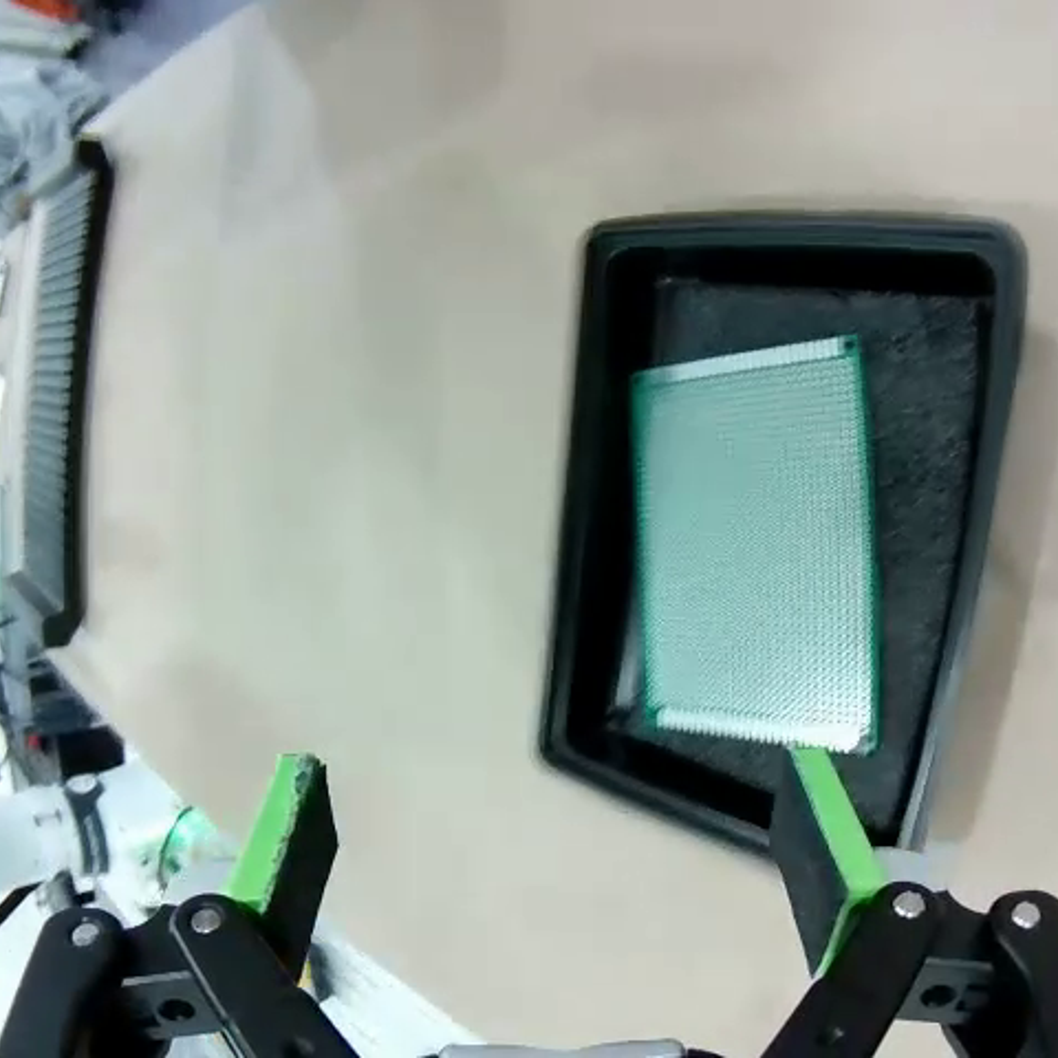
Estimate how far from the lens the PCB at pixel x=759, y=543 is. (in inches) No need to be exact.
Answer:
9 in.
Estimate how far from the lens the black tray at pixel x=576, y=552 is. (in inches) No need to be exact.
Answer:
10 in.
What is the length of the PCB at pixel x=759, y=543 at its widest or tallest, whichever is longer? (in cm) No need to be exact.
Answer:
12 cm.
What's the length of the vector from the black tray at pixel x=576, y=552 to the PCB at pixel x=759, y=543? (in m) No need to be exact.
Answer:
0.06 m.
